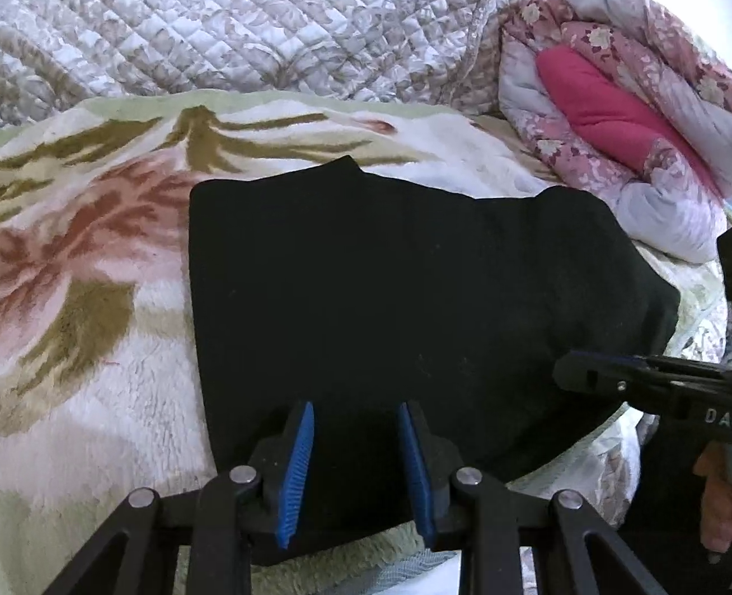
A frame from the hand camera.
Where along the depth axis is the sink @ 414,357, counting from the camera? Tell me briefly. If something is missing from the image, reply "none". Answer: none
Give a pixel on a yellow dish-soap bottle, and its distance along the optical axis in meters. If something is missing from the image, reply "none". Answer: none
